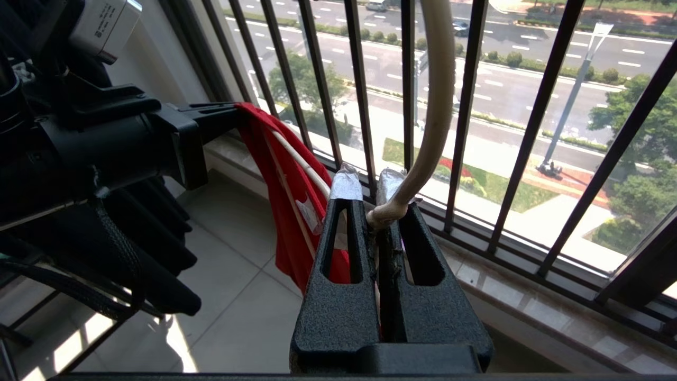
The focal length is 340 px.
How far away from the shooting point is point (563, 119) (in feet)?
1.959

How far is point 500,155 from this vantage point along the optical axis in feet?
2.430

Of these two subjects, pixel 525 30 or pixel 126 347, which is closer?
pixel 525 30

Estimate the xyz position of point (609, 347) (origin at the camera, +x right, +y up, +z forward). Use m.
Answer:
(0.607, -0.358, 0.771)

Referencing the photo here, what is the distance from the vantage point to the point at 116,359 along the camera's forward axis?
1254mm

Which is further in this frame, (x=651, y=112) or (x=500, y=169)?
(x=500, y=169)

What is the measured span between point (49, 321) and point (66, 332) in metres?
0.116

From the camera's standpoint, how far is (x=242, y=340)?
48.87 inches

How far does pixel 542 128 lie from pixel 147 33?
113.5cm

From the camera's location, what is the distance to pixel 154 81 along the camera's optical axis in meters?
1.197

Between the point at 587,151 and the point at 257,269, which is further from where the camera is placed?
the point at 257,269

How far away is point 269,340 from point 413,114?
93.8 cm

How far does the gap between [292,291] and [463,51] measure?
3.422ft

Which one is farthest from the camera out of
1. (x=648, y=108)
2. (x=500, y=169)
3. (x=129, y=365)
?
(x=129, y=365)

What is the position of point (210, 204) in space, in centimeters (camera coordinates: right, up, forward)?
(-66.5, -6.9, 172.8)

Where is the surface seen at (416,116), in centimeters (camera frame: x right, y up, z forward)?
(17.6, 17.5, 80.7)

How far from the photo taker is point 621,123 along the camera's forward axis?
54.3cm

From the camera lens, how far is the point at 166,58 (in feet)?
3.759

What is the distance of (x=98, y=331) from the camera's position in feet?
4.124

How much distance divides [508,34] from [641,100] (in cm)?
21.4

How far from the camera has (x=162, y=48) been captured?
1.119 metres

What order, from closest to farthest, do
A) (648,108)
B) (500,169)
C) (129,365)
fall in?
1. (648,108)
2. (500,169)
3. (129,365)

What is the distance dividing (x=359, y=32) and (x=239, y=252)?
1.098 meters
